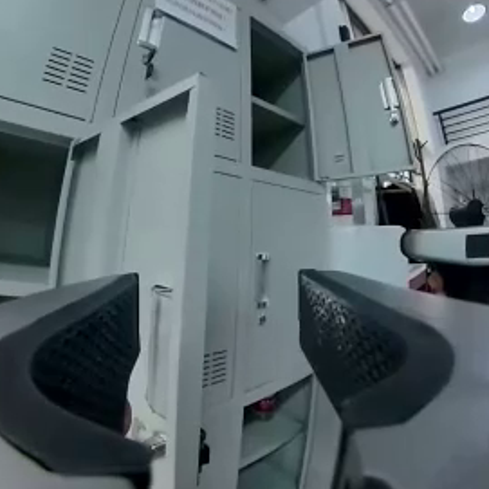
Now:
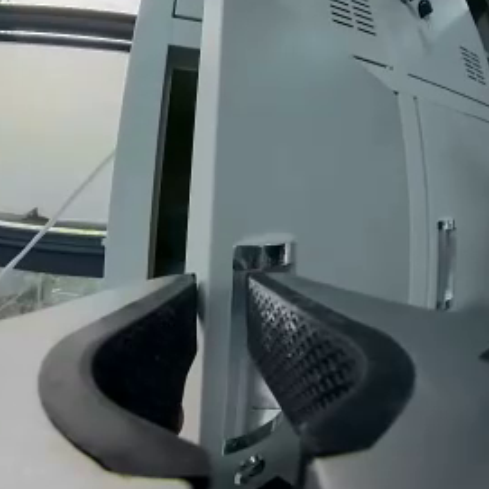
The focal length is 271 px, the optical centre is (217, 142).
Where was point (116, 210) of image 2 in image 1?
out of view
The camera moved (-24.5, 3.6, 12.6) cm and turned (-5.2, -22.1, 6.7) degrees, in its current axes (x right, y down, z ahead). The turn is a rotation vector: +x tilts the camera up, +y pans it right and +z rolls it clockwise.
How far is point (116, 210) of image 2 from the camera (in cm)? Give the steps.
Same point in image 1: out of view, so can't triangulate
Depth ≈ 18.1 cm
